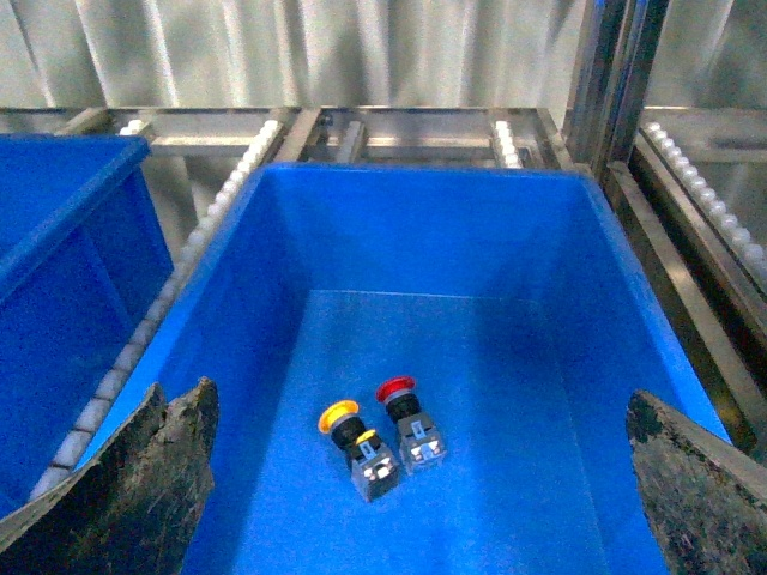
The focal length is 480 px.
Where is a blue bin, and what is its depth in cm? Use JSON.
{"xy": [494, 286], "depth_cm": 57.2}
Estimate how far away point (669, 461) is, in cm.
8.4
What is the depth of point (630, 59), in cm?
77.8
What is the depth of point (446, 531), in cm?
37.0
